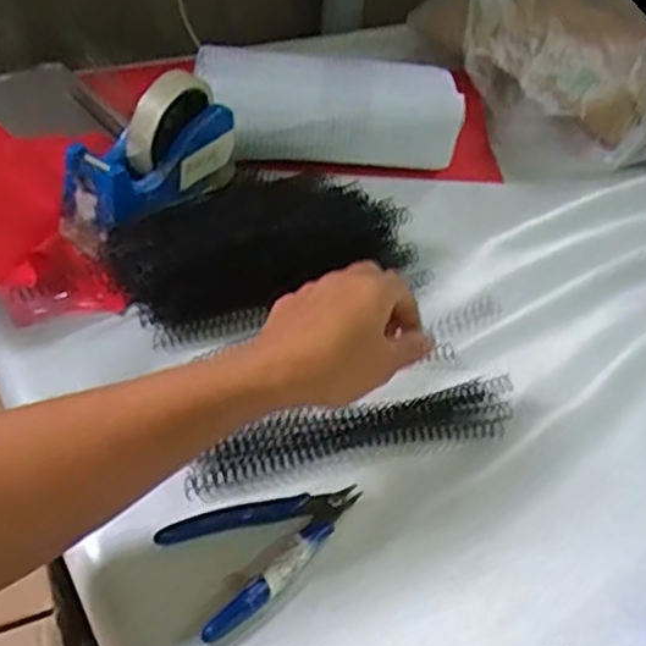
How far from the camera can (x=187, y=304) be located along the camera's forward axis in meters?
0.537

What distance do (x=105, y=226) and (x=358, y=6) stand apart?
67.8 centimetres

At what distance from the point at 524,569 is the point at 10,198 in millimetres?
479

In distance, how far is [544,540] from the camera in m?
0.447

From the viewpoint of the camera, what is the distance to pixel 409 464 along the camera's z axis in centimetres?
47.9

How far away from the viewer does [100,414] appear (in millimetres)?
349

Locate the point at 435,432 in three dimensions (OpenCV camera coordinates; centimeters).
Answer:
(7.5, 7.3, 49.5)

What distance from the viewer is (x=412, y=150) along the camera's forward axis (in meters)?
0.720

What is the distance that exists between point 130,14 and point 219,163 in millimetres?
404

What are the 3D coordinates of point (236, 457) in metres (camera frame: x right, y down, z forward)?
(-0.054, 0.083, 0.462)

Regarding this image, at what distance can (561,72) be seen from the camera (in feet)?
2.590

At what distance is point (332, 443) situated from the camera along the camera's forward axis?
0.477 metres

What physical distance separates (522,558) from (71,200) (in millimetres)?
409

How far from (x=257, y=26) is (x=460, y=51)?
34.4 cm

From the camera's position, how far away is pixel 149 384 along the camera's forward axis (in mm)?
361

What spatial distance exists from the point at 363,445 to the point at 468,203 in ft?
1.063

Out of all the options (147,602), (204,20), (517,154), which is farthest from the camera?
(204,20)

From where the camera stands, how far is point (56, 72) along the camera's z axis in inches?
33.12

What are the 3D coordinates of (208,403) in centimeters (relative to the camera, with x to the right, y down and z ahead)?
(-5.5, 3.9, 35.9)

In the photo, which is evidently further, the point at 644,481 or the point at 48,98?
the point at 48,98

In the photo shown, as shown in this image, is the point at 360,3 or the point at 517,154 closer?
the point at 517,154

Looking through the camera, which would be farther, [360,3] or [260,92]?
[360,3]

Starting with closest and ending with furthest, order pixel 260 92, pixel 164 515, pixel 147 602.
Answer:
pixel 147 602 < pixel 164 515 < pixel 260 92
